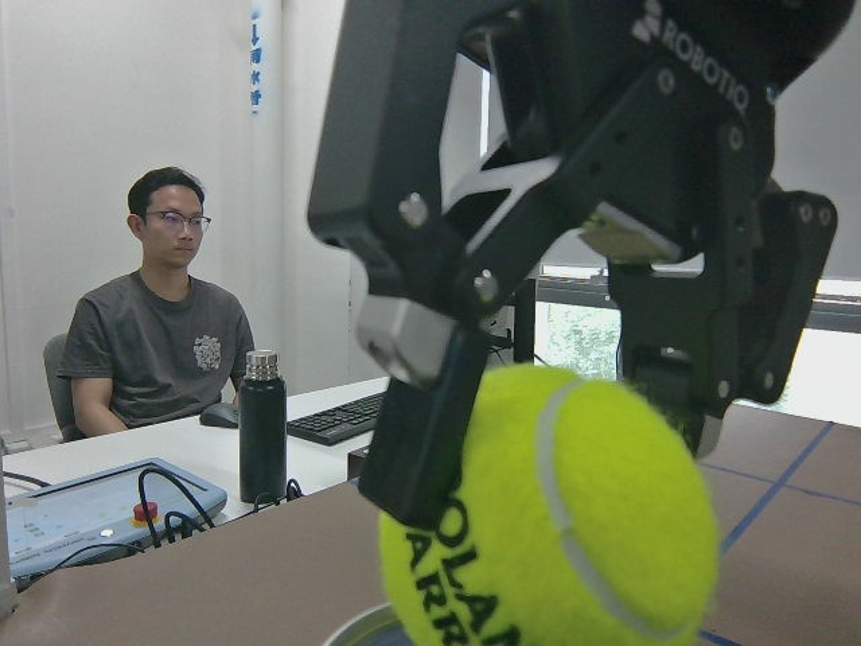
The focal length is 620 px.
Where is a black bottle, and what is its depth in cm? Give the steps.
Pixel: (261, 390)
Edges: (240, 426), (285, 426)
Span in the image = 285 - 240 = 45 px
Real span ~ 6.7 cm
Depth = focal length * real span / span in the image = 620 * 6.7 / 45 = 92.3 cm
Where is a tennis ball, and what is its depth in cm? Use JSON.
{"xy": [575, 537], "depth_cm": 10.2}
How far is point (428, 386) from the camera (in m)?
0.107
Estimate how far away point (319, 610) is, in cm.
51.4
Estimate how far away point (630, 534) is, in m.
0.101
